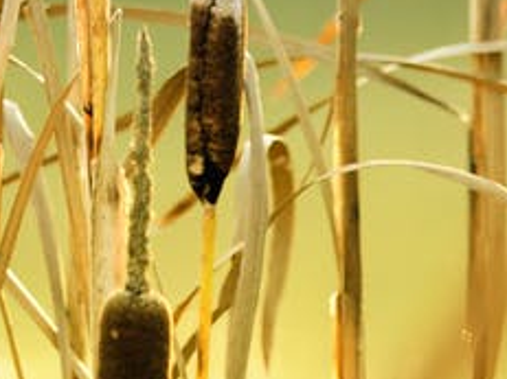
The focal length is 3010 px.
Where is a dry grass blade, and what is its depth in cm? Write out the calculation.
Location: (277, 237)
Opposite edges: (268, 362), (284, 141)
Size in pixels = sqrt((284 - 268)^2 + (362 - 141)^2) = 222 px
Physical size: about 13.8 cm
Depth = focal length * physical size / size in pixels = 3010 * 13.8 / 222 = 187.1 cm
